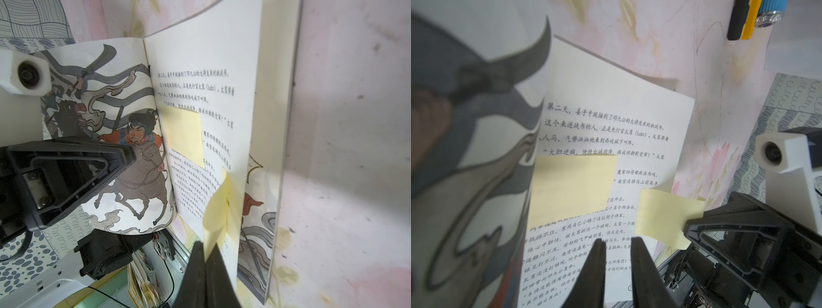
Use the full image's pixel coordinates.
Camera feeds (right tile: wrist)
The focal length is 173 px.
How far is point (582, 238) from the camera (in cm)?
16.2
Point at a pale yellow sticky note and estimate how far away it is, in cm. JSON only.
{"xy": [666, 218], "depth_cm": 18.8}
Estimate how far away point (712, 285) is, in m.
0.400
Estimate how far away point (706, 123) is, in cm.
26.3
